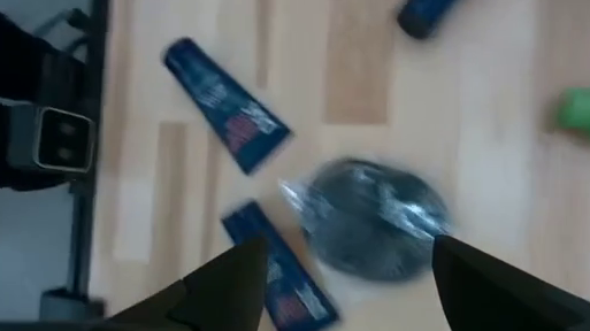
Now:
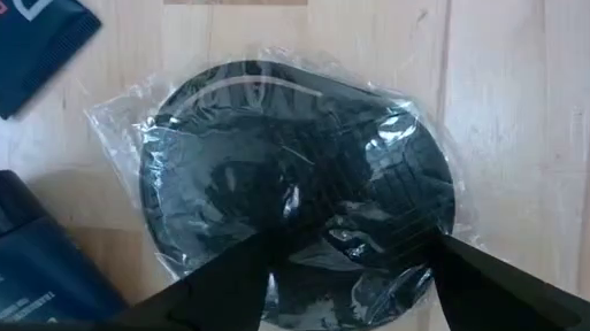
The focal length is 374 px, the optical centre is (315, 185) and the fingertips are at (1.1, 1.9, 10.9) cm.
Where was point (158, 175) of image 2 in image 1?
[308, 212]
